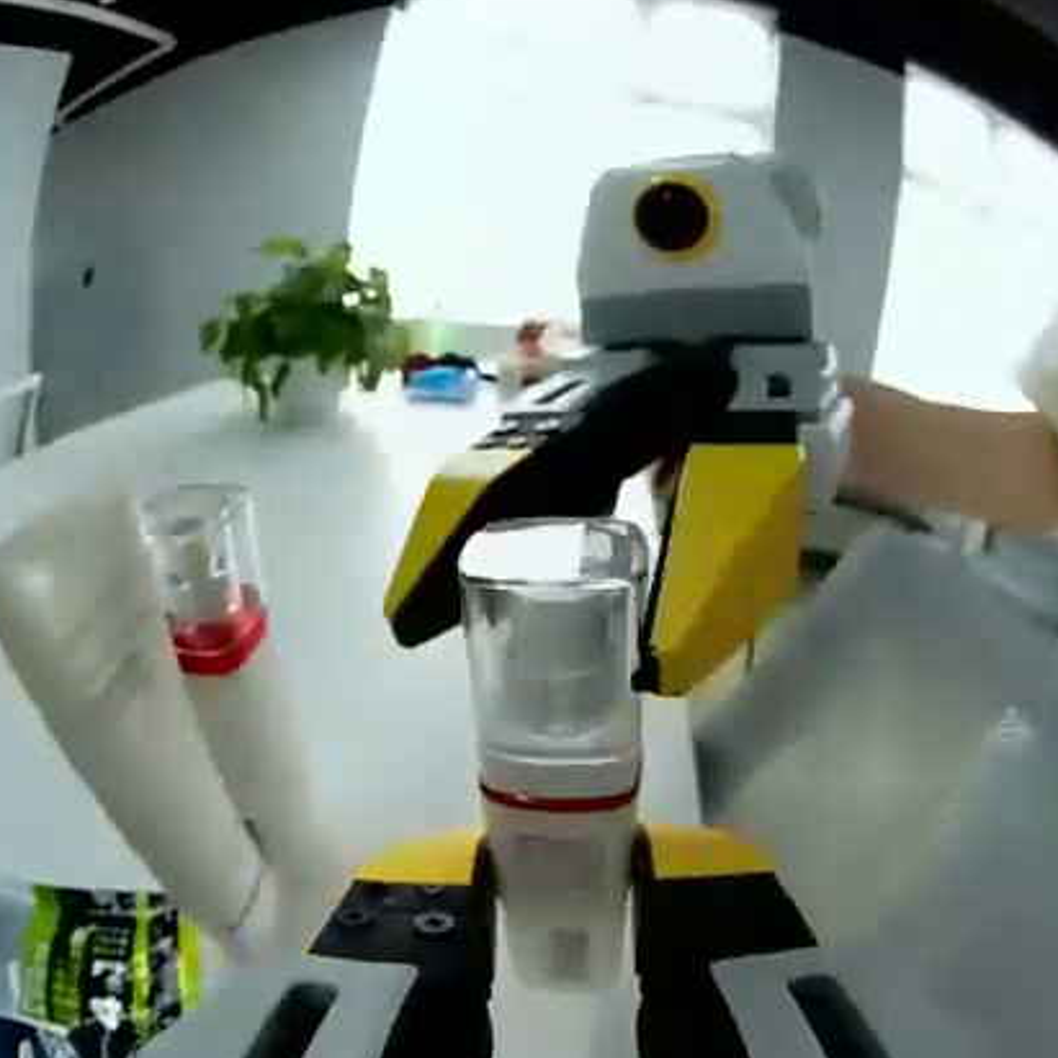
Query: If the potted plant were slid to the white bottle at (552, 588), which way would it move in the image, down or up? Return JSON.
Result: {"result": "down"}
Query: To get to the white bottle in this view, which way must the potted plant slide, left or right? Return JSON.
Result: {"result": "right"}
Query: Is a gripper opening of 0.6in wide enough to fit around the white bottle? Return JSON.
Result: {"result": false}
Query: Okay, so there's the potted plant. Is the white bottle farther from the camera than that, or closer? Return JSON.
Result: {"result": "closer"}
